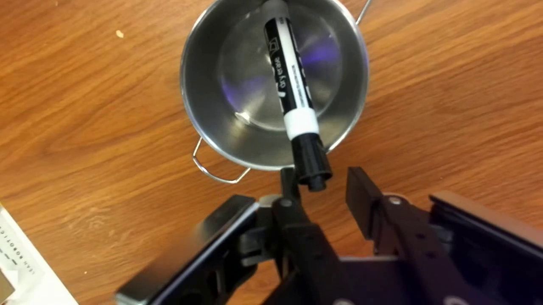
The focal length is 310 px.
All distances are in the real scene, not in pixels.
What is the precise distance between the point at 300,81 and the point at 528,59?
16.1 centimetres

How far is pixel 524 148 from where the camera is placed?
23.0 cm

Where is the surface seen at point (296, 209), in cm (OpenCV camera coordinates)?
(1.0, 2.1, 11.9)

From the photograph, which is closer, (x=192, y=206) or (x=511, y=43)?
(x=511, y=43)

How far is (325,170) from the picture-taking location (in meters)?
0.155

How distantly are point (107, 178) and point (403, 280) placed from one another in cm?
26.5

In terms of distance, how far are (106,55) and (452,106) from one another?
26.0 centimetres

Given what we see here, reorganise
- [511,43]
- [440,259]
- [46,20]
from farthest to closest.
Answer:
[46,20] > [511,43] > [440,259]

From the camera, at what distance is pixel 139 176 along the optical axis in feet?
0.898

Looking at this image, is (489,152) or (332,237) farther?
(332,237)

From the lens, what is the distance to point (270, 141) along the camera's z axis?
0.723 ft

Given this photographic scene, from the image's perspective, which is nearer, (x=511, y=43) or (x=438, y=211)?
(x=438, y=211)

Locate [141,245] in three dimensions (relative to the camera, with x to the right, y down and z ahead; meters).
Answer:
(-0.125, 0.089, 0.300)

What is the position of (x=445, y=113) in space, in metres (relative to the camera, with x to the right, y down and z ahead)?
(0.126, -0.029, 0.227)

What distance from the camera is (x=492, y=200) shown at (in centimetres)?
24.6

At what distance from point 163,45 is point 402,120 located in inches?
7.33

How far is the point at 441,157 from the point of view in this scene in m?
0.239

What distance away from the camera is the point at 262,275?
300 mm

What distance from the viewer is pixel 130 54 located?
0.236 meters

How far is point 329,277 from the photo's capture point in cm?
7.8

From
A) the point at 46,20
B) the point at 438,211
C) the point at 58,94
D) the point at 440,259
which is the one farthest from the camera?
the point at 58,94

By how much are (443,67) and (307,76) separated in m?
0.094

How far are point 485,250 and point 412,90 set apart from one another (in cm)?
14.4
